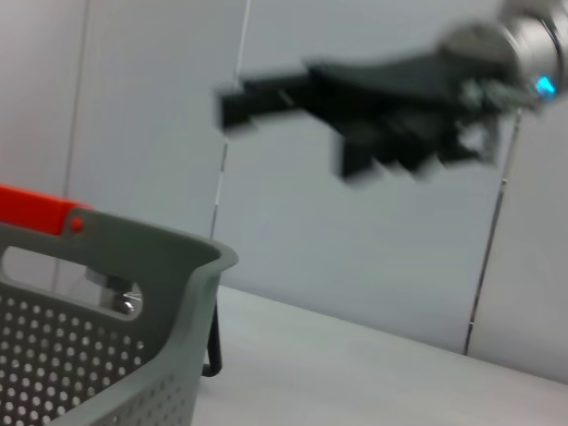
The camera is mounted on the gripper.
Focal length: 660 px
Guess how far point (321, 294) is from the lens.
(A) 0.93 m
(B) 0.58 m
(A) 0.93 m
distance from camera to point (270, 136)?
(A) 0.94 m
(B) 0.55 m
(A) 0.94 m
I need the actual distance from point (270, 136) to point (331, 324), not the on-screen one.
(A) 0.09 m
(B) 0.19 m
(C) 0.13 m
(D) 0.27 m
(D) 0.27 m
Give the depth of point (434, 205) relative to the camera.
(A) 0.87 m
(B) 0.45 m
(A) 0.87 m
Which one is deeper in the image, point (270, 39) or point (4, 123)?
(A) point (270, 39)
(B) point (4, 123)
(A) point (270, 39)
What's the camera depth reading for point (331, 324)?
(A) 1.55 m
(B) 0.89 m
(B) 0.89 m
distance from camera to point (430, 343)?
(A) 0.89 m
(B) 0.54 m
(A) 0.89 m
